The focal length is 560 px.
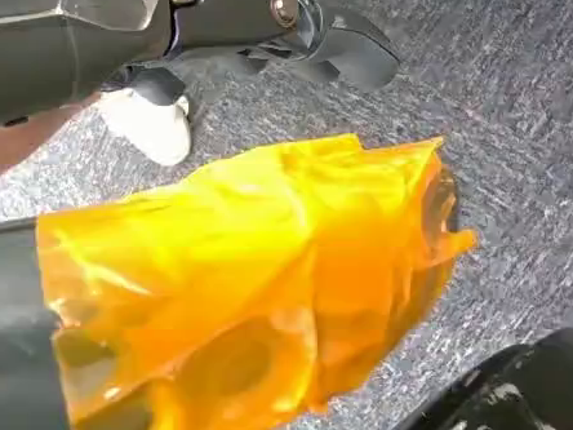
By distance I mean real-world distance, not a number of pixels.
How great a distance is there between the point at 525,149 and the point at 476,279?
178mm

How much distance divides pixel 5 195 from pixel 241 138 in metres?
0.788

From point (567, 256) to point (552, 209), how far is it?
0.059 meters

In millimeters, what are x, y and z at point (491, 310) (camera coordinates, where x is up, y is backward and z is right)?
(-120, -727, 256)

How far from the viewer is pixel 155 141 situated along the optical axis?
1055 mm

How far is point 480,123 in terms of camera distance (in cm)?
77.7

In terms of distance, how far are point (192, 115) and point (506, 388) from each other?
1.061m

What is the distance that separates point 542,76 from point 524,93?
0.029 m

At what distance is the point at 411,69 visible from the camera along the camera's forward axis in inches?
33.56

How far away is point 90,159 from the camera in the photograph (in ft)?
4.116

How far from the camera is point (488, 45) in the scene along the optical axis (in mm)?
789

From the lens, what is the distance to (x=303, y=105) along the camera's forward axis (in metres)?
0.953

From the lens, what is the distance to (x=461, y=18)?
819mm

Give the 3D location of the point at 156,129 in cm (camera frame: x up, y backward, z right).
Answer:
(16.1, -104.2, -24.6)

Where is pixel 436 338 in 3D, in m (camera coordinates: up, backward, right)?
(-0.163, -0.757, 0.196)

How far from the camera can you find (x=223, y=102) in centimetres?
105.9

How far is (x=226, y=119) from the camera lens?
1047 mm

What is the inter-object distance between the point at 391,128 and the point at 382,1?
215 mm
